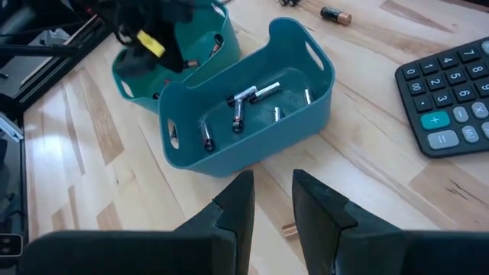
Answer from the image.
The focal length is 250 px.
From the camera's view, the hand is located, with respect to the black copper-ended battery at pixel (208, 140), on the right.
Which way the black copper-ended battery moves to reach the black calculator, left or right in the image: right.
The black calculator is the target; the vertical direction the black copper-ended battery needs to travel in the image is up.
